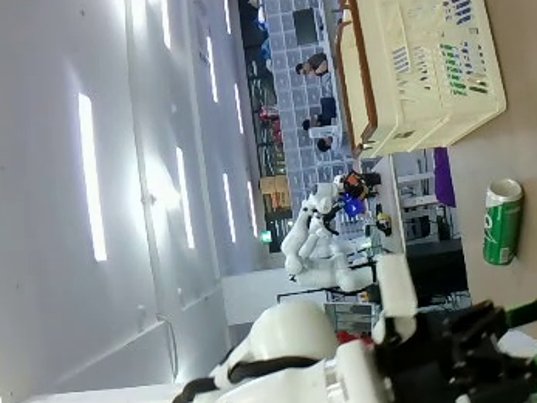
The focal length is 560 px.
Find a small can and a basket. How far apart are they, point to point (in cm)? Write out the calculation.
Small can: pixel (505, 196), depth: about 81.4 cm
Basket: pixel (421, 82), depth: about 77.1 cm
Offset across the image: about 20.6 cm
Depth offset = 81.4 - 77.1 = 4.3 cm
Total distance = sqrt(offset across the image^2 + depth offset^2) = sqrt(20.6^2 + 4.3^2) = 21.0 cm
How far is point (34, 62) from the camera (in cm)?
244.4
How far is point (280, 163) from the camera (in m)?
5.608
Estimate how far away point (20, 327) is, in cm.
209.3
